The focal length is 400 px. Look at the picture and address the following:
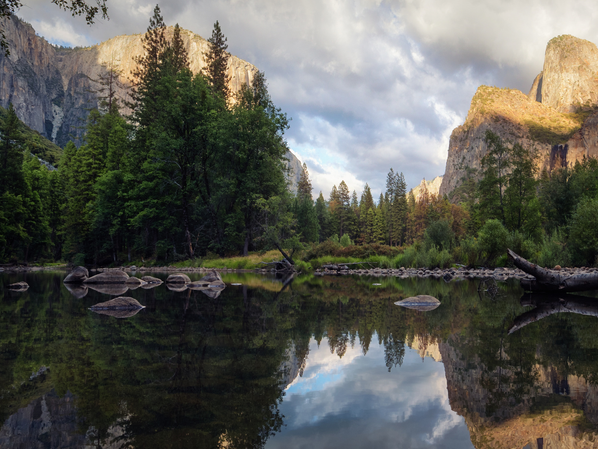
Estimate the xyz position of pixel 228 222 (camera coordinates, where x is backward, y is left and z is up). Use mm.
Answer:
(-30945, 4715, -16)

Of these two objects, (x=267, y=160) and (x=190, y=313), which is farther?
(x=267, y=160)

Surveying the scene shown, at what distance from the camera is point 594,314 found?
6219 millimetres

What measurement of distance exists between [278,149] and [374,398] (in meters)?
28.9

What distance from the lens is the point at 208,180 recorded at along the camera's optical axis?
31.5 m

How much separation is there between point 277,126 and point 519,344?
92.1 feet

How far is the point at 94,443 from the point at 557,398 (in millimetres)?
2998

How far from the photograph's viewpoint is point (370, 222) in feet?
253

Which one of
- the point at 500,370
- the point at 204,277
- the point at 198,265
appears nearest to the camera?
the point at 500,370

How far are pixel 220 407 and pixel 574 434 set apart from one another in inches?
89.8

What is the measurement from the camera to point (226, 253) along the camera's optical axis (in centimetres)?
3197

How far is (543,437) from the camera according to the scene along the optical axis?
1982mm

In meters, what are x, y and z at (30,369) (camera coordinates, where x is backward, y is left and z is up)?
(-3.99, 2.32, -1.32)

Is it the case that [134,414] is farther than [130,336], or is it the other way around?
[130,336]

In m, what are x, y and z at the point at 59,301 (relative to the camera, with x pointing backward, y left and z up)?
(-10.25, 5.26, -1.83)

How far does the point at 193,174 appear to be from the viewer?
1251 inches

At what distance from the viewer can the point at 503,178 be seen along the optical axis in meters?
27.9

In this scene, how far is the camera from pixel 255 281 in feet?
60.1

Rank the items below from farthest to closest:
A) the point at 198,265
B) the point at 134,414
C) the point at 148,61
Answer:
the point at 148,61 → the point at 198,265 → the point at 134,414

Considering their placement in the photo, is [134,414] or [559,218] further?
[559,218]

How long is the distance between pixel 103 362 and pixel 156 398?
4.64 ft

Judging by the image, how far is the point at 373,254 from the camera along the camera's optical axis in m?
31.3

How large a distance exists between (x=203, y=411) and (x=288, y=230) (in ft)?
88.4
